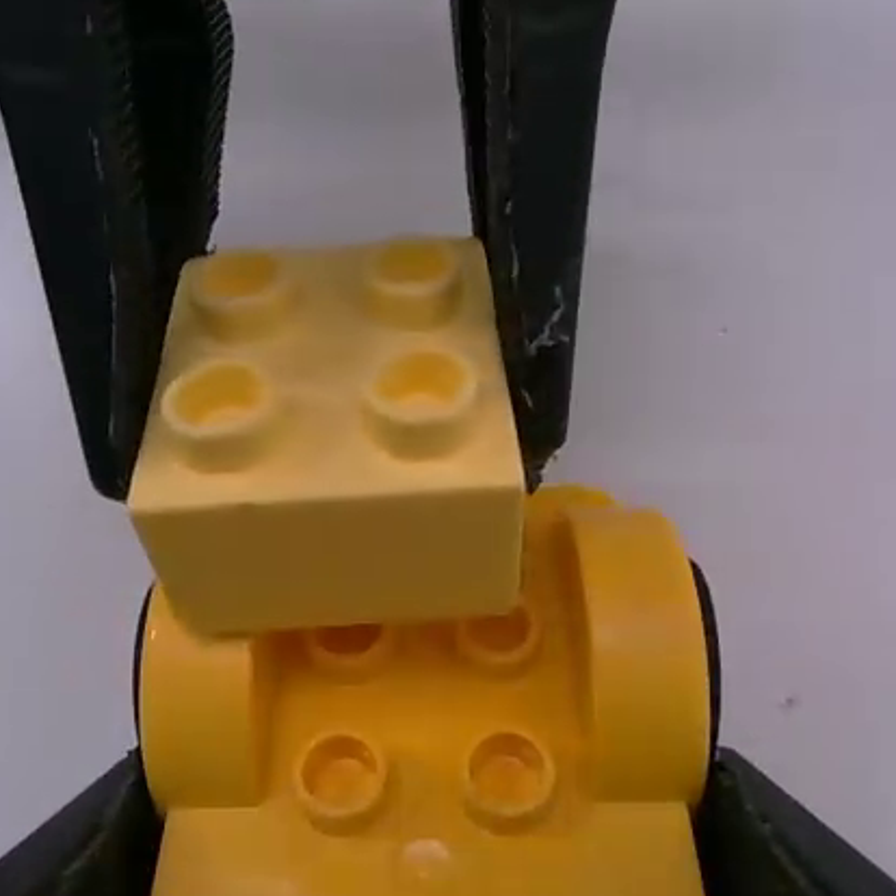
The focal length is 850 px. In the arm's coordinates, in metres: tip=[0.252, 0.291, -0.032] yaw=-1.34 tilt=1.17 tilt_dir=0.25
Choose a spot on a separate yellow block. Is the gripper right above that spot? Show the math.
Separate yellow block: pixel (330, 477)
Where the gripper would land: (432, 803)
Gap right in the image ≈ -0.006 m
Gap up in the image ≈ 0.013 m
Image right, in the arm's axes = (cos(yaw), sin(yaw)) = (cos(-1.34), sin(-1.34)) = (0.229, -0.973)
Image up, in the arm's axes = (-sin(yaw), cos(yaw)) = (0.973, 0.229)
Move = gap right × image right + gap up × image up = -0.006 × (0.229, -0.973) + 0.013 × (0.973, 0.229) = (0.011, 0.009) m
New position = tip + move = (0.252, 0.291) + (0.011, 0.009) = (0.263, 0.300) m
Length of the move = √(0.011² + 0.009²) = 0.014 m
Lined up (within 0.02 m)? 0.014 < 0.02, so yes
